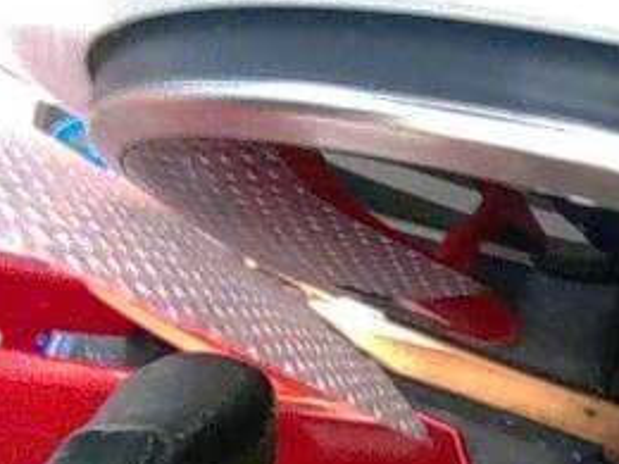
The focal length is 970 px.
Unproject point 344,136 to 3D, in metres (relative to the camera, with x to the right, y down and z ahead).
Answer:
(0.008, -0.019, 0.197)

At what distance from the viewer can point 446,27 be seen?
178mm

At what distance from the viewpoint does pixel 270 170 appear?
0.320 m

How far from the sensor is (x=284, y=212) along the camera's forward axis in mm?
357

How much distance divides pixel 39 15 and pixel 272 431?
0.209m

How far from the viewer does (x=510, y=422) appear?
0.696 meters

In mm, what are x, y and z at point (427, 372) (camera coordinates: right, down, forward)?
(94, 112, 758)

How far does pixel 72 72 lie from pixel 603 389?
0.258 metres

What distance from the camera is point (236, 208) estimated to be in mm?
354

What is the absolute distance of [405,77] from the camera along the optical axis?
7.10 inches

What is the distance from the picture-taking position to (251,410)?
0.285 feet

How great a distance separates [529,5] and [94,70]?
16.3 centimetres

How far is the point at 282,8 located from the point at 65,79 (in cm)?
12.7

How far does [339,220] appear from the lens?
1.172 ft

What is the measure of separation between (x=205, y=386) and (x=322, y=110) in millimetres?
116

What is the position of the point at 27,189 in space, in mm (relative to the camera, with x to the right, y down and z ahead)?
(-83, -12, 315)

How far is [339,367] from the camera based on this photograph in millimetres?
420
